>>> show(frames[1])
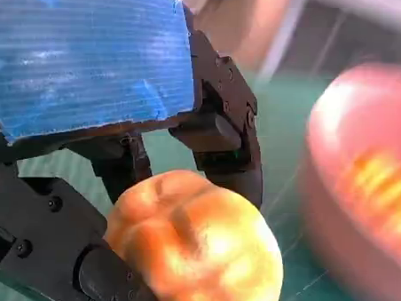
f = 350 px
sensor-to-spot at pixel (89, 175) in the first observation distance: 26.4 cm
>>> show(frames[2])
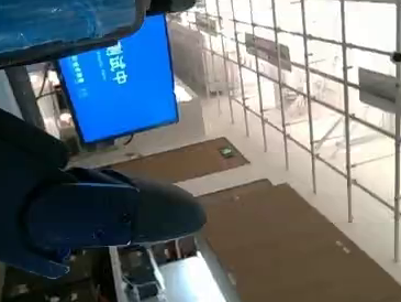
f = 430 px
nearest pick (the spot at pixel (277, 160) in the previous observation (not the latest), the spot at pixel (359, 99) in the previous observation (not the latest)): The spot at pixel (359, 99) in the previous observation (not the latest)
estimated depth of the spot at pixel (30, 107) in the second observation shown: 120.7 cm
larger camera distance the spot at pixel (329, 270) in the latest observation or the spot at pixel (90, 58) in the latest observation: The spot at pixel (329, 270) in the latest observation
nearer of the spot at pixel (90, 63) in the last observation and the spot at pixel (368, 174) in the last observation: The spot at pixel (90, 63) in the last observation
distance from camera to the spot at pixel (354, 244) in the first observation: 19.3 cm
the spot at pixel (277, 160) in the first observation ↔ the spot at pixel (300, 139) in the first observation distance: 4.5 cm
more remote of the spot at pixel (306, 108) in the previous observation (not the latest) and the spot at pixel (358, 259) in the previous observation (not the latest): The spot at pixel (306, 108) in the previous observation (not the latest)
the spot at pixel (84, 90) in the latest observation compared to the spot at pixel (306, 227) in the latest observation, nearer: The spot at pixel (84, 90) in the latest observation
